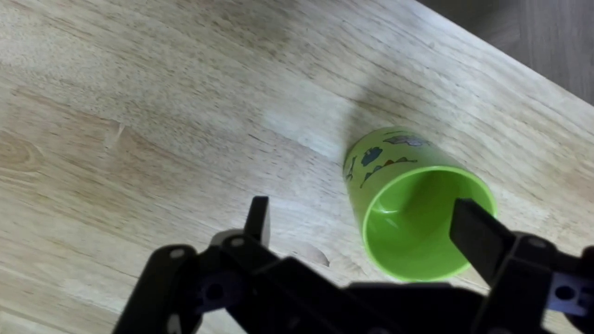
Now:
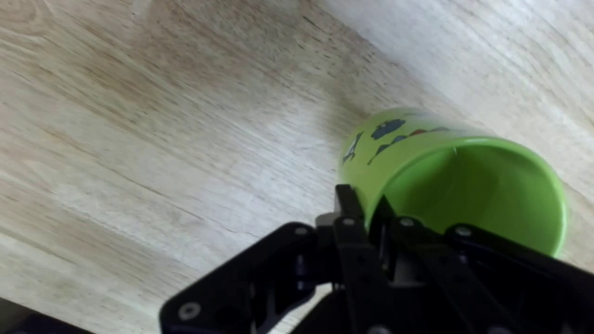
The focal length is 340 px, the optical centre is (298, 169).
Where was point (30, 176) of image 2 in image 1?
[42, 275]
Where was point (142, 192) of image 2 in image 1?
[133, 281]
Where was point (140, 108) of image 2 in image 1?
[122, 217]
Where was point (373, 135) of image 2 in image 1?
moved
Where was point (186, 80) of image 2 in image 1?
[157, 193]
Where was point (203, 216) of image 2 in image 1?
hidden
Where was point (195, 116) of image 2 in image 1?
[168, 220]
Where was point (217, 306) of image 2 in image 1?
on the gripper
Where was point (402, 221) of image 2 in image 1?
on the gripper
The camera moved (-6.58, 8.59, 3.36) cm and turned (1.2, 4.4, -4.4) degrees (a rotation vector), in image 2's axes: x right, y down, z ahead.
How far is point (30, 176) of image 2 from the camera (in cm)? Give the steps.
In image 1: (42, 275)
Lens distortion: small
Without the rotation = (42, 275) rotated by (-1.2, -4.4, 4.4) degrees = (-12, 268)
Shift in y = 268 - 176 = 92 px
Pixels from centre = 268 - 169 = 99 px
Depth = (focal length × move down - pixels from centre × move ahead) / shift = (340 × 8.59 - 99 × 3.36) / 92 = (2920.6 - 332.64) / 92 = 2587.96 / 92 = 28.1 cm
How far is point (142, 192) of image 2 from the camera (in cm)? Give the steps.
In image 1: (133, 281)
Lens distortion: small
Without the rotation = (133, 281) rotated by (-1.2, -4.4, 4.4) degrees = (89, 279)
Shift in y = 279 - 192 = 87 px
Pixels from centre = 279 - 169 = 110 px
Depth = (focal length × move down - pixels from centre × move ahead) / shift = (340 × 8.59 - 110 × 3.36) / 87 = (2920.6 - 369.6) / 87 = 2551 / 87 = 29.3 cm
